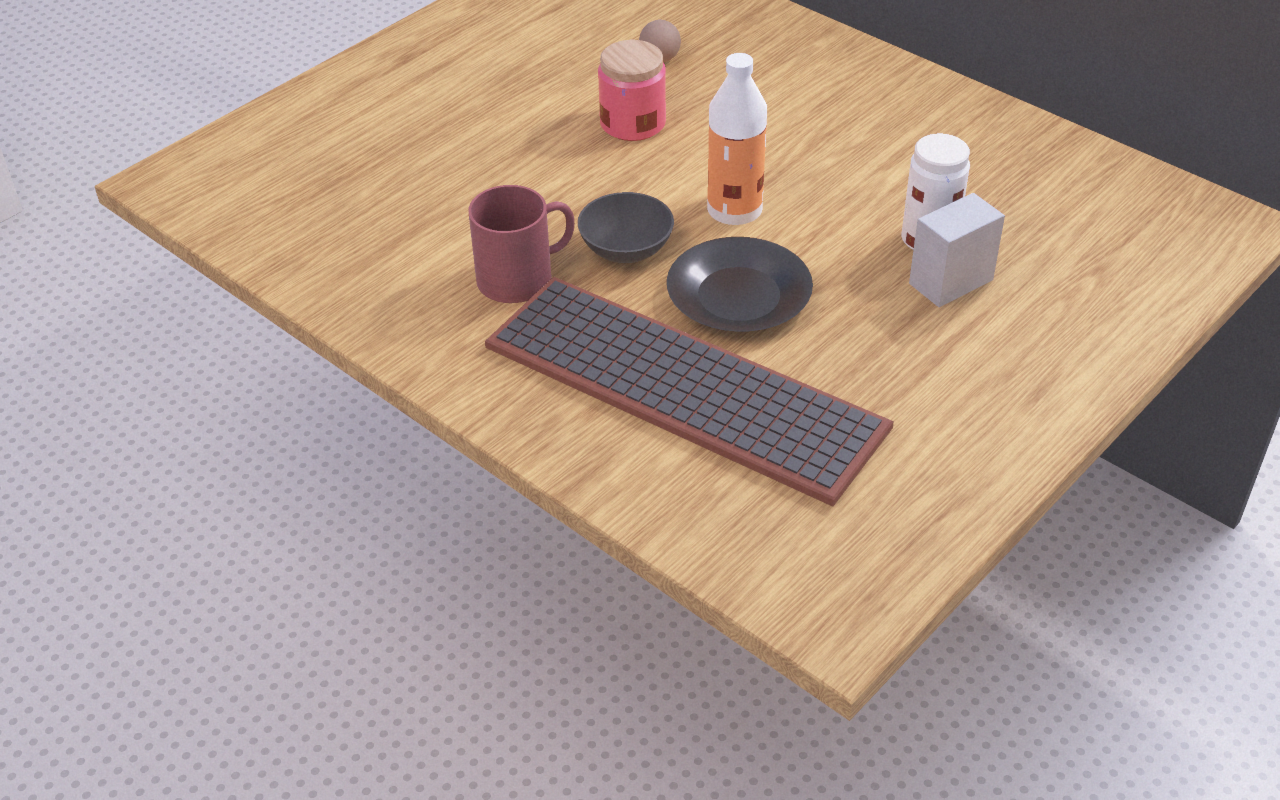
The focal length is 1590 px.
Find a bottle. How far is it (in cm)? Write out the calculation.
Position in the image: (736, 145)
Edge pixels: (709, 138), (765, 139)
Span in pixels = √((765 − 709)² + (139 − 138)²) = 56 px
Actual span ≈ 6.4 cm
Distance = focal length × actual span / span in pixels = 1590 × 6.4 / 56 = 181.7 cm
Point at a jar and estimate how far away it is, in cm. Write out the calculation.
Position in the image: (632, 90)
Edge pixels: (632, 40), (632, 140)
Span in pixels = 140 − 40 = 100 px
Actual span ≈ 12.4 cm
Distance = focal length × actual span / span in pixels = 1590 × 12.4 / 100 = 197.2 cm
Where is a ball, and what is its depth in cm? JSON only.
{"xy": [662, 37], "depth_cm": 212.0}
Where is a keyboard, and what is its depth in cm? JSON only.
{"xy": [693, 389], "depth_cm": 168.9}
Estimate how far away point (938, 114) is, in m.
2.07
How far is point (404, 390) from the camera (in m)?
1.72
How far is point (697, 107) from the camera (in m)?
2.09
